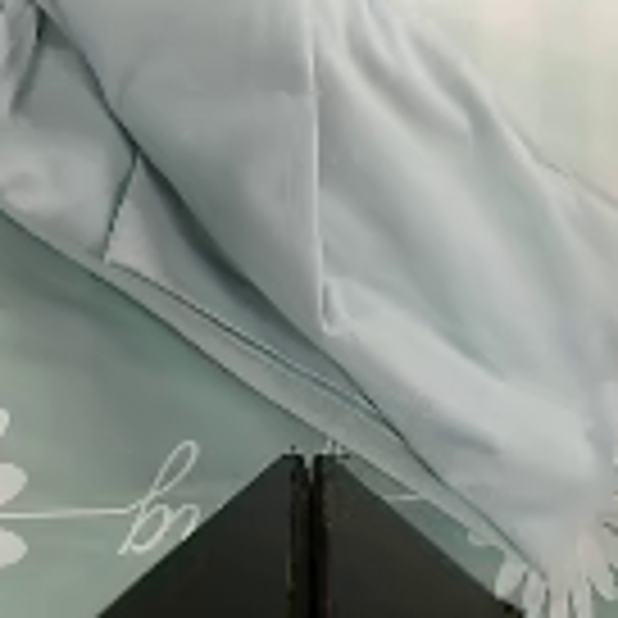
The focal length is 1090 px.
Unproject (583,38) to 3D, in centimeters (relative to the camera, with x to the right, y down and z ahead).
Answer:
(14.1, -13.8, 55.8)

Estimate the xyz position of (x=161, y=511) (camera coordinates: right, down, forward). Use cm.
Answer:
(-5.0, 6.8, 36.7)

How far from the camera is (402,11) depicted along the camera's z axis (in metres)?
0.473

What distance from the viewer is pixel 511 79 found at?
0.516 metres

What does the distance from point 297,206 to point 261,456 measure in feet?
0.320

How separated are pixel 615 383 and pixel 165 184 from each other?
0.855 feet

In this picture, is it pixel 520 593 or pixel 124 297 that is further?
pixel 520 593

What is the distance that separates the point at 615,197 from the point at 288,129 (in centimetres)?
21.4

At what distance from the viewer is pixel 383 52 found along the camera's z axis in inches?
18.21

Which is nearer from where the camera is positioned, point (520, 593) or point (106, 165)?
point (106, 165)

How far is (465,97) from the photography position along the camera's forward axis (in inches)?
19.40

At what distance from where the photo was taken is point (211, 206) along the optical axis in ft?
1.298

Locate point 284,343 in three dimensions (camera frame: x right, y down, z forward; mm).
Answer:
(-9, 13, 409)

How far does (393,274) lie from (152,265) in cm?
11.4

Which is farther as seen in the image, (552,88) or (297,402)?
(552,88)

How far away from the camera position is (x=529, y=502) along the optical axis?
46.3 centimetres

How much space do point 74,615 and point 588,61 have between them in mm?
378

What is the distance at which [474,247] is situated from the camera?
48.4 cm

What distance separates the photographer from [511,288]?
1.629 ft

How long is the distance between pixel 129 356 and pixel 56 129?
79 mm

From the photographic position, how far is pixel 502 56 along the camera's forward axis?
0.514 meters
